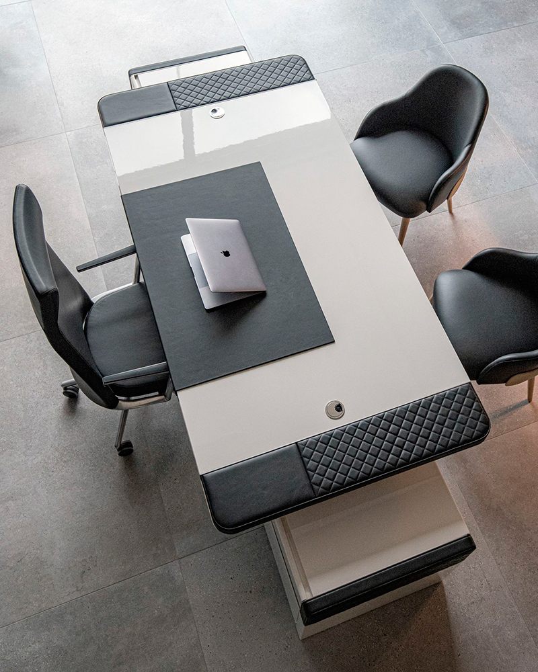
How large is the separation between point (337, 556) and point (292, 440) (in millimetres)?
412

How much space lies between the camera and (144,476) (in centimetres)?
239

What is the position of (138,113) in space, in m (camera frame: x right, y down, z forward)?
(-0.50, -0.85, 2.24)

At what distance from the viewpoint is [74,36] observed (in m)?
3.50

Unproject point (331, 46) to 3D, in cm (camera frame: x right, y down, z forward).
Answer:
(38, -175, 354)

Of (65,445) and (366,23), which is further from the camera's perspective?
(366,23)

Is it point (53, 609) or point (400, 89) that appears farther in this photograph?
point (400, 89)

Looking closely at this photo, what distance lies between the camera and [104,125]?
2.21m

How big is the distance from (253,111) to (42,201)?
1325 millimetres

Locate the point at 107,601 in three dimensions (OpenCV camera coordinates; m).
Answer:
(-0.60, 0.98, 2.17)

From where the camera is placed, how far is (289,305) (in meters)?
1.87

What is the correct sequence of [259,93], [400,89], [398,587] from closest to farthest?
[398,587], [259,93], [400,89]

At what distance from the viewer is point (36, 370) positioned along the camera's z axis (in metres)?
2.58

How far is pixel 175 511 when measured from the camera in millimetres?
2326

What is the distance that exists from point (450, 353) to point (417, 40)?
2.58 m

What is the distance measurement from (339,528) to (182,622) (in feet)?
2.55

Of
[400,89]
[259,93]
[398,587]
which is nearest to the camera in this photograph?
[398,587]

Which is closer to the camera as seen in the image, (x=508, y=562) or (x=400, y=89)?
(x=508, y=562)

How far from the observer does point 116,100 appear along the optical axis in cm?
226

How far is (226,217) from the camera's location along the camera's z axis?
2.03 metres

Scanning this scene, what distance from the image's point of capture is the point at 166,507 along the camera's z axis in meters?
2.33

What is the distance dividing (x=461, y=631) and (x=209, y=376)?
1.37 m

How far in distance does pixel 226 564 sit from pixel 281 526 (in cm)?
54
